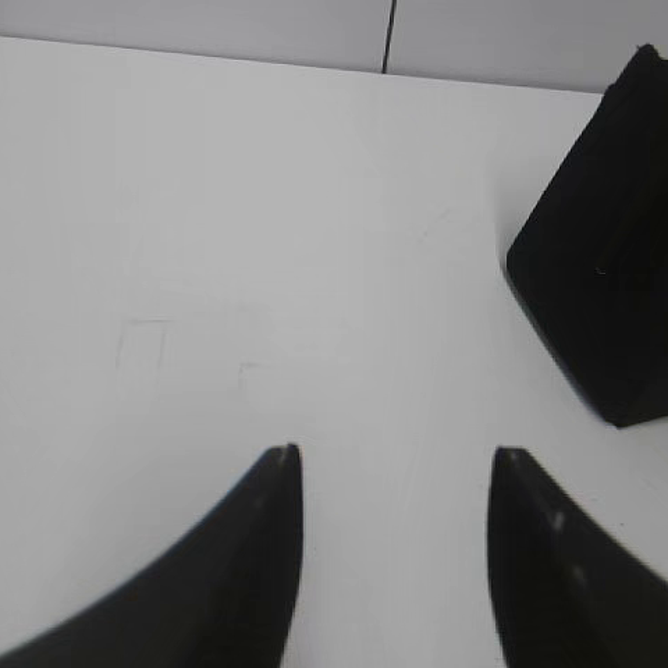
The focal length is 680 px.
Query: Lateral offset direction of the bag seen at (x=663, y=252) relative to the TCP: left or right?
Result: right
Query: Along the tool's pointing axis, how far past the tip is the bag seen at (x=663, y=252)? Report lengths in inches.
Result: 9.6
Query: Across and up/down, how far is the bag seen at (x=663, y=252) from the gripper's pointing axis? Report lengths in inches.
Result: right by 5.5, down by 0.9
